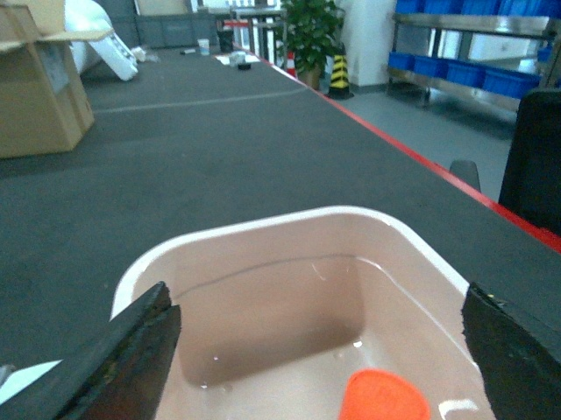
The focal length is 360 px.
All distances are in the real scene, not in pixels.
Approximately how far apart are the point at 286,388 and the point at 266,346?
4.3 cm

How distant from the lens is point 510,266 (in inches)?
18.80

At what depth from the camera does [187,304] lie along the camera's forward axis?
310 mm

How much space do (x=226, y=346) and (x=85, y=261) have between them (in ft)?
0.977

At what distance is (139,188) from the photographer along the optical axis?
0.702 m

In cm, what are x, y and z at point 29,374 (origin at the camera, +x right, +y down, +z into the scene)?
(-24.7, 15.1, 34.0)

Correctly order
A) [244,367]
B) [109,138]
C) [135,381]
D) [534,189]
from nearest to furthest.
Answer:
[135,381], [244,367], [534,189], [109,138]

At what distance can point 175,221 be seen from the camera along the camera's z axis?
0.597 metres

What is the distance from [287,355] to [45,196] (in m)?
0.600

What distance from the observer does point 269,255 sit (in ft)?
1.036

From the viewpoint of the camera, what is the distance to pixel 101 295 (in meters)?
0.453

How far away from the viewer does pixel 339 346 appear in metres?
0.365

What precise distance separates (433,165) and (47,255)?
2.370 feet

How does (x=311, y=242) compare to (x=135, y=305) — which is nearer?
(x=135, y=305)

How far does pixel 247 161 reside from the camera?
804 mm

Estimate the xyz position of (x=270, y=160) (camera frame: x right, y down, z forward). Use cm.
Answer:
(-3.5, -13.1, 80.1)

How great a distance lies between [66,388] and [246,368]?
0.307 meters

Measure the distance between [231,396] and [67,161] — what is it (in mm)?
739

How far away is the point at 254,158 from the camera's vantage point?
81.3 centimetres

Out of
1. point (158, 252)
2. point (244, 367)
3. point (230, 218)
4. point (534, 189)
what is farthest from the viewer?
point (534, 189)

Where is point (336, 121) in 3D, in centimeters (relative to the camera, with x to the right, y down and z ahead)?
(14.4, -28.0, 101.7)

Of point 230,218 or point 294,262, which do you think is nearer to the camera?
point 294,262

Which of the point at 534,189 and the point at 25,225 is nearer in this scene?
the point at 25,225
